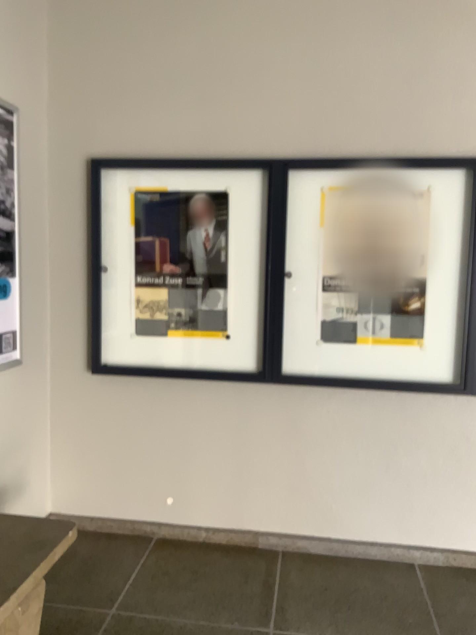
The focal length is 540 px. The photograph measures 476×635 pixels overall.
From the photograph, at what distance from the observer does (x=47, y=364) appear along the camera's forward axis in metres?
2.92

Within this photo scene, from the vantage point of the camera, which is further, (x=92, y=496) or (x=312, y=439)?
(x=92, y=496)

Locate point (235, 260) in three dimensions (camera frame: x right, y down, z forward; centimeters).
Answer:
(-2, -28, 275)

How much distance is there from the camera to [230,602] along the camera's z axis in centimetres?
236

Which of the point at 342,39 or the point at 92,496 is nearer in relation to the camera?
the point at 342,39

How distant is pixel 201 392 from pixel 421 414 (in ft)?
3.71

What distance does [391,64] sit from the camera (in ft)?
8.38

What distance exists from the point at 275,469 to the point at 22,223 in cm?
177

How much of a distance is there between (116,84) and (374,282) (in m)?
1.65

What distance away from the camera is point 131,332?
2.85 metres

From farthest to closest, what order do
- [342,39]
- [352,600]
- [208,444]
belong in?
[208,444], [342,39], [352,600]

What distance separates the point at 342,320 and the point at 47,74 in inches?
78.0

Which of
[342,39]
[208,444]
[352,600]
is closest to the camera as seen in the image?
[352,600]

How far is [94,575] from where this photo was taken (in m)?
2.50

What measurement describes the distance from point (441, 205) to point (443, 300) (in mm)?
452

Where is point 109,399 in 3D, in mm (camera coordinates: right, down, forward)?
(-704, 453, 2912)

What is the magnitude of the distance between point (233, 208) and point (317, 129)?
0.56 metres

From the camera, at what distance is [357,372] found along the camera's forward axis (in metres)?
2.71

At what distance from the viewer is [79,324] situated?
9.50 ft

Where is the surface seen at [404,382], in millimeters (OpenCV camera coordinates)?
(824, 331, 2684)

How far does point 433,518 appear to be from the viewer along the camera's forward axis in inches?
107

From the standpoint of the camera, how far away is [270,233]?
2654mm

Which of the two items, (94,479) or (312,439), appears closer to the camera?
(312,439)
